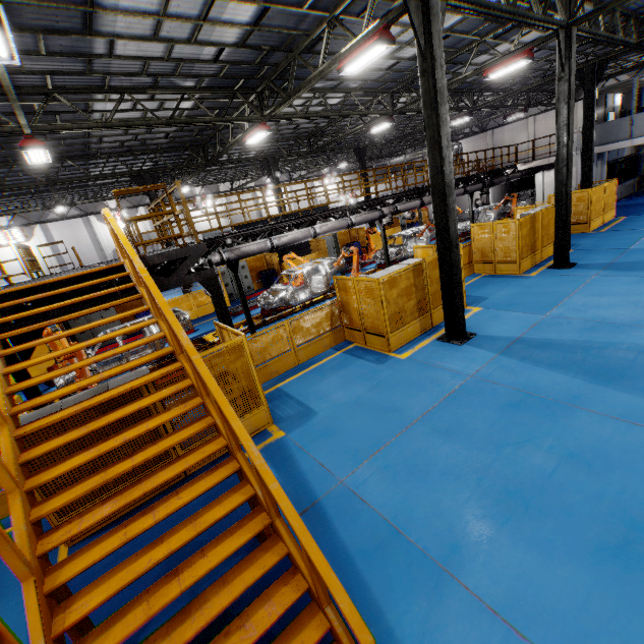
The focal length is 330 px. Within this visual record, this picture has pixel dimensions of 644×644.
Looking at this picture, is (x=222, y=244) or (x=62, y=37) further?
(x=222, y=244)

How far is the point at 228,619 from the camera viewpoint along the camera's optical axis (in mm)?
3953

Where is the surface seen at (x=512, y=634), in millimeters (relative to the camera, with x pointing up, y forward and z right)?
(-3126, 3268, 1904)

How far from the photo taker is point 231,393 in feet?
22.4

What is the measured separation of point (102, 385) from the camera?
6.00m

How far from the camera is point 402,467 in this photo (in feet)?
18.1

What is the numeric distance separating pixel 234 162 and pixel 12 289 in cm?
1712

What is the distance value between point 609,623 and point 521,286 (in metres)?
11.1

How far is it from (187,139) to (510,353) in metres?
18.2

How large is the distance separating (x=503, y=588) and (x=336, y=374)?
19.0ft

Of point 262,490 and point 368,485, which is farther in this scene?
point 368,485

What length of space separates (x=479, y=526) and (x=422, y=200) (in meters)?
15.6

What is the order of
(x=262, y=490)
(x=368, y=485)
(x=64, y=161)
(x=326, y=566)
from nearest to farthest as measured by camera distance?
(x=326, y=566) < (x=262, y=490) < (x=368, y=485) < (x=64, y=161)

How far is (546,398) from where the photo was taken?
20.7ft

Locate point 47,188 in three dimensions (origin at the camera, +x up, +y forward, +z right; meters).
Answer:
(8.44, 20.63, -17.41)

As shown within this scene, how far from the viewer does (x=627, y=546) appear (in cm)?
375

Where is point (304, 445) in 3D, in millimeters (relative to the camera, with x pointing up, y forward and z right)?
(-2486, 6582, -348)

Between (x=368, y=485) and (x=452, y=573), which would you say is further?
(x=368, y=485)

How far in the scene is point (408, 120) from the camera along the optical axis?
24.5m

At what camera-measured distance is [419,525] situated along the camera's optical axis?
451 cm

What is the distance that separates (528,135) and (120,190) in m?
37.8

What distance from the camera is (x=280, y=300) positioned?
1508 centimetres

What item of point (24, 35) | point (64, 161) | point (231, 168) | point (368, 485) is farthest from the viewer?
point (231, 168)
